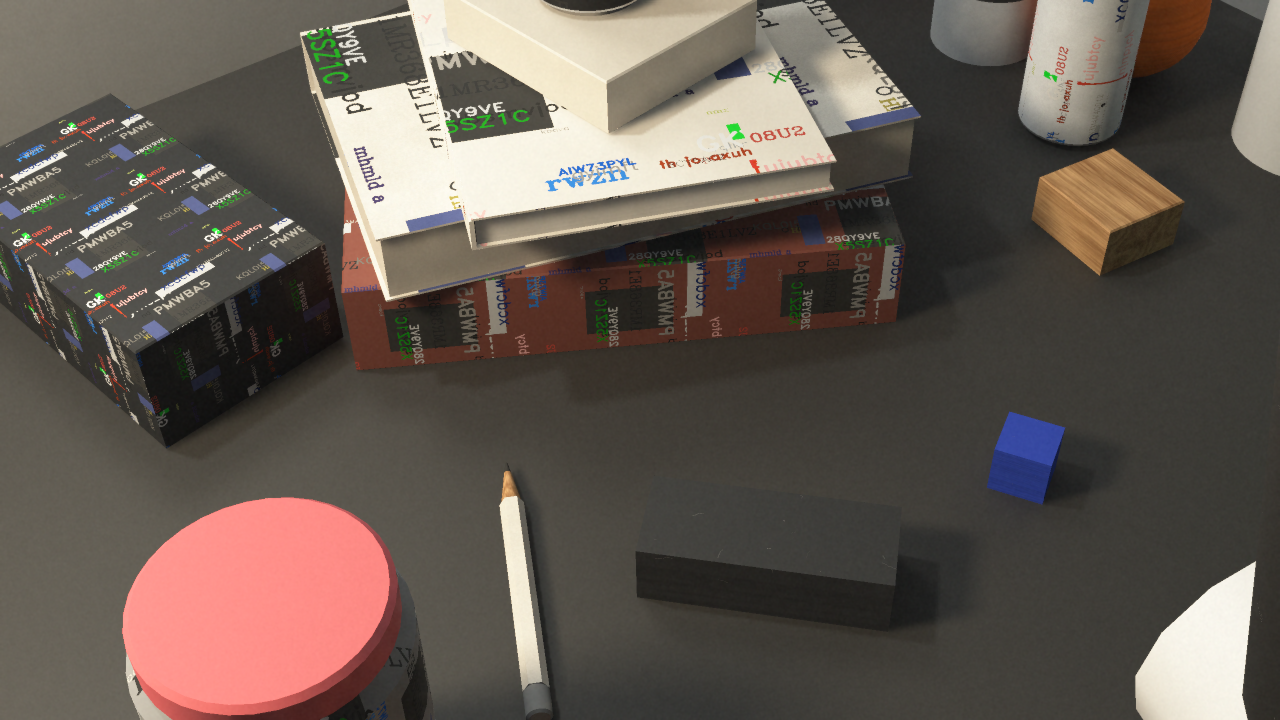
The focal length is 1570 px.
Please report the distance between the lens and the box located at 156,269. (in millimetres) Tell me briefly.
Answer: I'd estimate 670 mm.
What's the depth of the pencil located at 524,603 in this frame (millimetres)? Tell me briefly.
Answer: Roughly 598 mm from the viewpoint.
Who's farther from the camera here, point 220,586 or point 936,557? Tell me briefly.
Answer: I think point 936,557.
How long would a straight line from the box located at 156,269 to the pencil located at 524,603 be (millimetres)? Tell me briefly.
Answer: It's about 221 mm.
What is the distance between the block located at 1025,457 and point 936,557, measured point to point (millimetres)? Tell me briefly.
Answer: I get 54 mm.
Find the depth of the block located at 1025,457. (in millimetres) Tell me briefly.
Answer: 629 mm from the camera.
